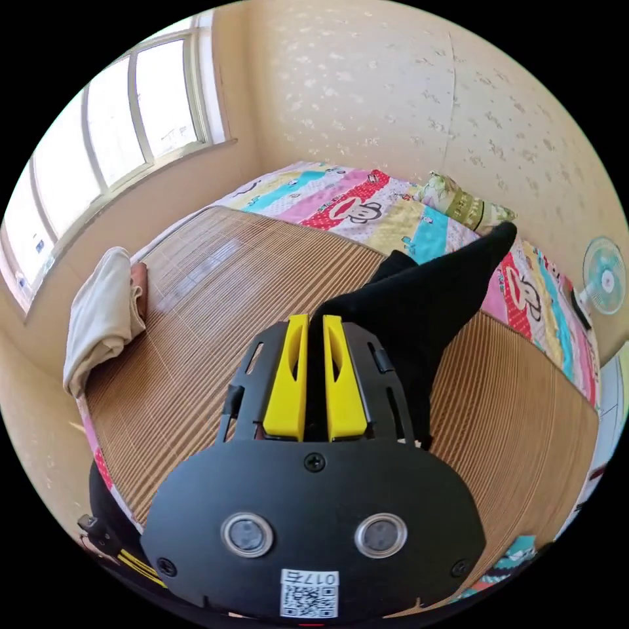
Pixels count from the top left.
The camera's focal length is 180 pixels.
In this picture, how far from the camera is pixel (461, 335)?
Answer: approx. 320 millimeters
